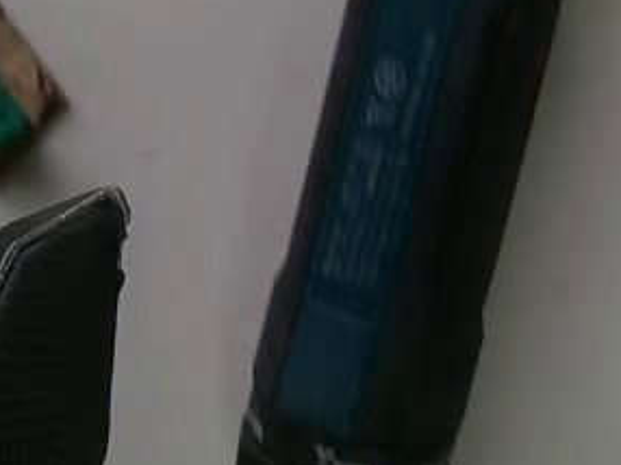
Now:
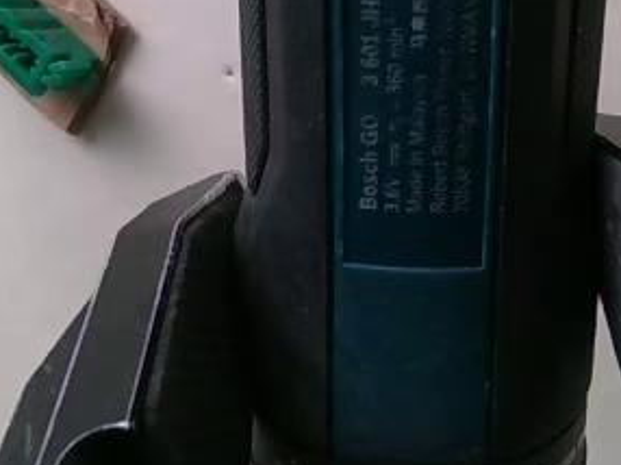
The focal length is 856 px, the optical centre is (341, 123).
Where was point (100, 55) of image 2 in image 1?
[32, 118]
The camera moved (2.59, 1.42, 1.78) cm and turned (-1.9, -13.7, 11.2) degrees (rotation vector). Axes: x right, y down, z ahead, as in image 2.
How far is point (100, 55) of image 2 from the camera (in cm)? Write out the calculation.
Match in image 1: (32, 118)
Lens distortion: small
Without the rotation = (32, 118) rotated by (1.9, 13.7, -11.2) degrees = (250, 128)
Shift in x = 250 − 100 = 150 px
Pixels from centre = 250 − 341 = -91 px
Depth = (focal length × move right − pixels from centre × move ahead) ÷ shift = (856 × 2.59 − (-91) × 1.78) ÷ 150 = (2217.04 − (-161.98)) ÷ 150 = 2379.02 ÷ 150 = 15.9 cm
